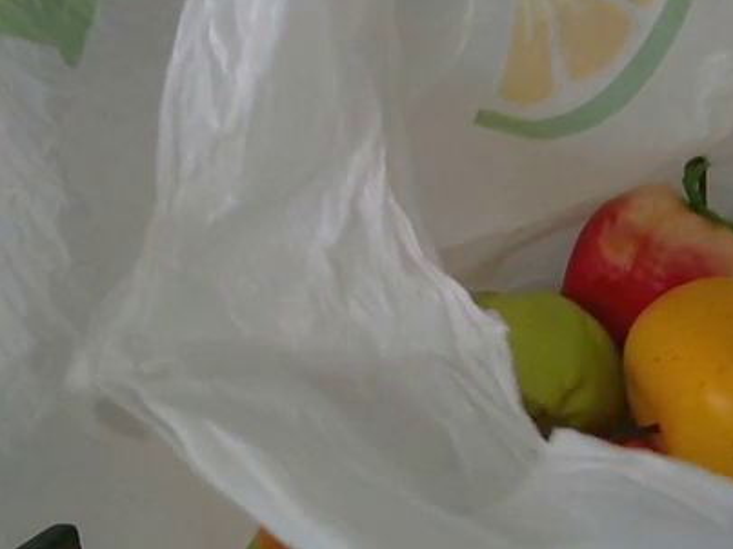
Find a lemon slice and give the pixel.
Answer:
(588, 48)

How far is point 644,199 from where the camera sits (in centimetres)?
26.5

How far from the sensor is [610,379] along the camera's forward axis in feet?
0.757

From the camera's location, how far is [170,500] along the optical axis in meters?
0.298

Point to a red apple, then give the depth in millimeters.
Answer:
(650, 251), 248 millimeters

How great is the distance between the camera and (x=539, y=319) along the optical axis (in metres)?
0.235

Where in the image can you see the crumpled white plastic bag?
(311,340)

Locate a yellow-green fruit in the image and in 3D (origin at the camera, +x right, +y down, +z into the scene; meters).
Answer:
(561, 359), at (0.062, 0.027, 0.226)

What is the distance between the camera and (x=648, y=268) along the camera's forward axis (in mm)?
246

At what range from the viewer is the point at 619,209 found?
264 mm
